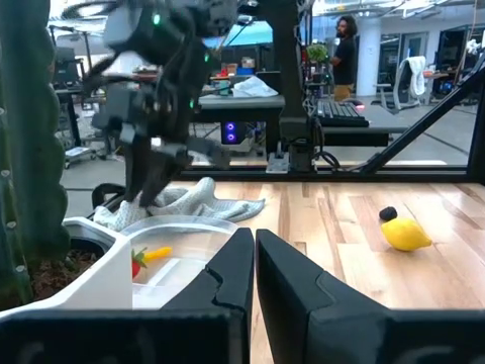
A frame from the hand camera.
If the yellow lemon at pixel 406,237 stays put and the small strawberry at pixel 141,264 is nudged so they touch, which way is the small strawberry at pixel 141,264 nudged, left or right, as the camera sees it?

right

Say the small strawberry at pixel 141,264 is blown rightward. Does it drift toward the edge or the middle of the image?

the middle

